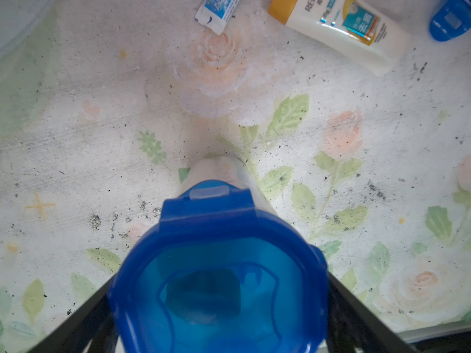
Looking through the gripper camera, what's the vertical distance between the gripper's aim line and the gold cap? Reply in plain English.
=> You need 4.9 in up.
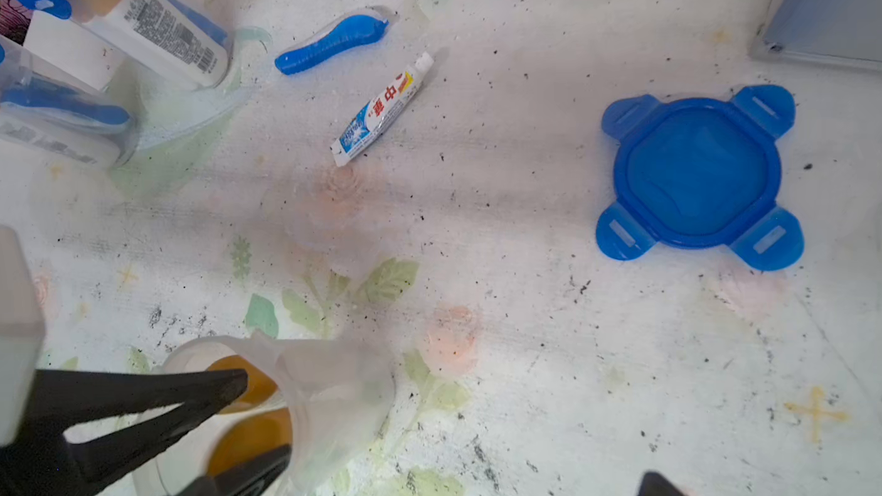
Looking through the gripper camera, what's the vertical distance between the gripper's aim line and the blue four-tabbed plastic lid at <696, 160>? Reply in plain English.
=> You need 0.8 in up.
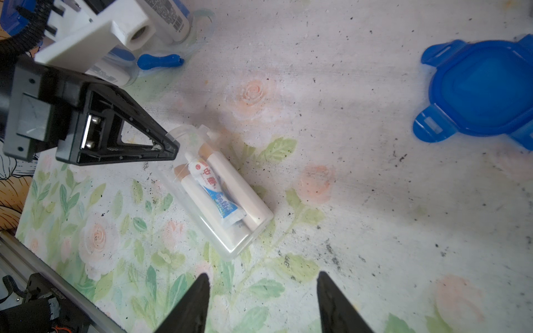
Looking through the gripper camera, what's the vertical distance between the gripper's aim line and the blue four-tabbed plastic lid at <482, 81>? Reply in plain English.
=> You need 3.2 in up.
